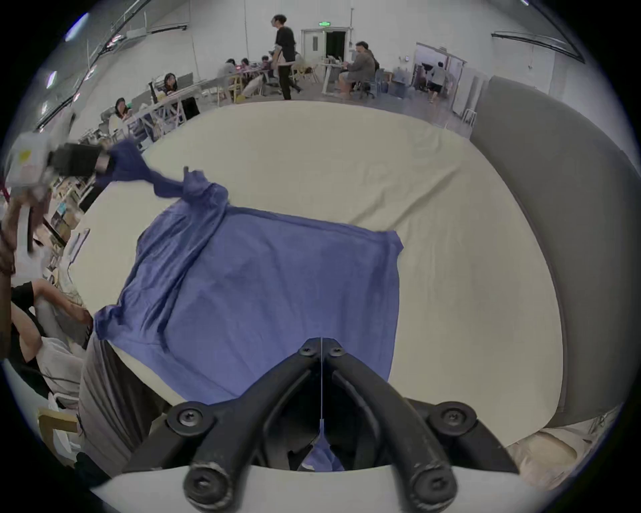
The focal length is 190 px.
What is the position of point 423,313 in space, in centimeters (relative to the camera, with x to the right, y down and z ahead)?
(16.1, 8.8, 26.1)

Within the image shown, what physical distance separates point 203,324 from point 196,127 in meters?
1.175

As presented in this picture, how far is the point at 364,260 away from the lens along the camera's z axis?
12.05 inches

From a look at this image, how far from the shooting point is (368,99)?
10.584 feet

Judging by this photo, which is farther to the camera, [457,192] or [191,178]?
[457,192]

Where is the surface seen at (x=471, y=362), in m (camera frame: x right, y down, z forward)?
(0.241, 0.169, 0.208)

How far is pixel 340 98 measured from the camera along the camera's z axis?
3050mm

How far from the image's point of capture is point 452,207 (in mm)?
401

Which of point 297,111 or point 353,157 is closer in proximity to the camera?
point 353,157

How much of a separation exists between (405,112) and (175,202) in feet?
14.192

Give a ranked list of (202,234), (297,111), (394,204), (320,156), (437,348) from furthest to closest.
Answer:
(297,111), (320,156), (394,204), (202,234), (437,348)

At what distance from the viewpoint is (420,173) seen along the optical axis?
0.478 metres

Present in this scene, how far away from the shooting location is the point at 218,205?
1.204 ft

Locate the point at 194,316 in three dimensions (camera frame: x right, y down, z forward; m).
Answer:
(-0.199, 0.094, 0.248)

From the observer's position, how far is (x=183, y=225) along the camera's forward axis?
35.1 centimetres

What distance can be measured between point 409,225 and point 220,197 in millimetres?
415

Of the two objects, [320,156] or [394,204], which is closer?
[394,204]

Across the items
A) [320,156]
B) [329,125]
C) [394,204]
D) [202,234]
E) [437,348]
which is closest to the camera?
[437,348]

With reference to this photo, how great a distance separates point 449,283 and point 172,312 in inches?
19.13

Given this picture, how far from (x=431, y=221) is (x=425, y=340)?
0.845 feet

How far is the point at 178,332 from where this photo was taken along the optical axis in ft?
0.764

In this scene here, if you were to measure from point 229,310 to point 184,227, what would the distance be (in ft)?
0.770

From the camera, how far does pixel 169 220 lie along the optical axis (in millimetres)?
362
